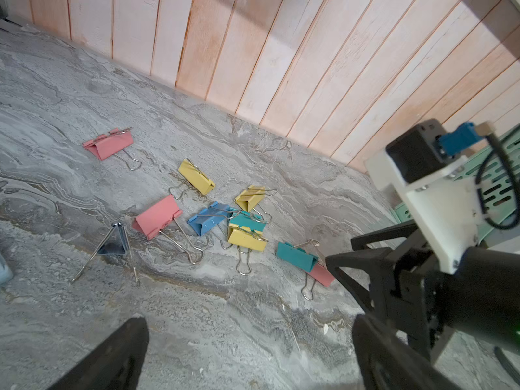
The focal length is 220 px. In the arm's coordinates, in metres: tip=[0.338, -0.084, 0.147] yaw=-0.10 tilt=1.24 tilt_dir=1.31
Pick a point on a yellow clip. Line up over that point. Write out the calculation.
Yellow clip: at (191, 172)
Going straight down, the gripper lands at: (182, 366)
Offset right in the picture ~ -0.033 m (as if seen from straight overhead; perspective puts the point's pixel right of the landing spot)
Offset up in the picture ~ 0.199 m
Picture right, in the arm's axes = (cos(yaw), sin(yaw)) = (cos(-0.10), sin(-0.10)) = (0.995, -0.100)
Picture up, in the arm's axes = (-sin(yaw), cos(yaw)) = (0.100, 0.995)
Move = offset right * picture right + offset up * picture up = -0.033 * (0.995, -0.100) + 0.199 * (0.100, 0.995) = (-0.013, 0.201) m
Target = tip + move = (0.338, -0.084) + (-0.013, 0.201) = (0.325, 0.117) m
Distance to move = sqrt((-0.013)**2 + 0.201**2) = 0.201 m
Lined up already (within 0.02 m)? 0.201 >= 0.02, so no
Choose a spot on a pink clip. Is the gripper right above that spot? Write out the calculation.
Pink clip: at (159, 215)
Going straight down, the gripper lands at: (182, 366)
Offset right in the picture ~ -0.055 m
Offset up in the picture ~ 0.122 m
Picture right, in the arm's axes = (cos(yaw), sin(yaw)) = (cos(-0.10), sin(-0.10)) = (0.995, -0.100)
Picture up, in the arm's axes = (-sin(yaw), cos(yaw)) = (0.100, 0.995)
Move = offset right * picture right + offset up * picture up = -0.055 * (0.995, -0.100) + 0.122 * (0.100, 0.995) = (-0.043, 0.127) m
Target = tip + move = (0.338, -0.084) + (-0.043, 0.127) = (0.295, 0.043) m
Distance to move = sqrt((-0.043)**2 + 0.127**2) = 0.134 m
Lined up (within 0.02 m)? 0.134 >= 0.02, so no
